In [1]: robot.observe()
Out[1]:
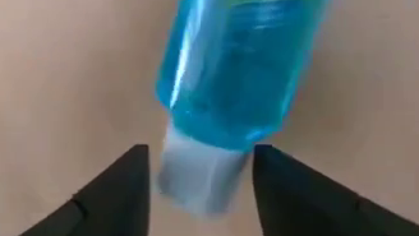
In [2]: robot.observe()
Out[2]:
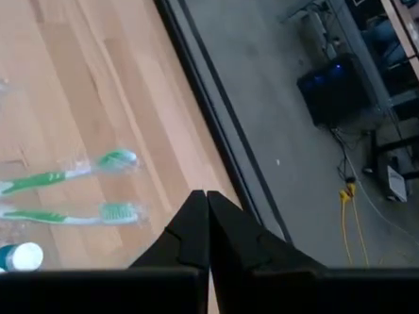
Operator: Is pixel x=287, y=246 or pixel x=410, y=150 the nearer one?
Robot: pixel x=287, y=246
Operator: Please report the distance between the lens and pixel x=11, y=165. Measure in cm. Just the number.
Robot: 31.7
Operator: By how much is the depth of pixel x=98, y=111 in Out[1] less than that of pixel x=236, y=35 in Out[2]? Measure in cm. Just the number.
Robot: 232.1
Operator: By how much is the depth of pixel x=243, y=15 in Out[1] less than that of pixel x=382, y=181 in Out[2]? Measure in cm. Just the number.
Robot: 324.5
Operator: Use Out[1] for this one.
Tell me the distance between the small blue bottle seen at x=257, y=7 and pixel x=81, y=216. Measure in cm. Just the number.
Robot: 5.5
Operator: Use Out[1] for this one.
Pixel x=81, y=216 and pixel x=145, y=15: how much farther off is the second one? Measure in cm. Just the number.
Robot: 4.9
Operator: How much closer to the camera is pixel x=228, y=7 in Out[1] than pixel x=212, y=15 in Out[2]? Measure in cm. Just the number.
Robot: 220.9
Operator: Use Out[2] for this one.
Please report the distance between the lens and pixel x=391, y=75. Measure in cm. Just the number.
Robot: 276.3
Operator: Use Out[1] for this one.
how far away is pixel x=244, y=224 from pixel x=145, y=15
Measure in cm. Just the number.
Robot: 7.1
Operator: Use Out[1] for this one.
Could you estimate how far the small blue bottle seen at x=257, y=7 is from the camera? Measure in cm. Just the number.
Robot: 8.9
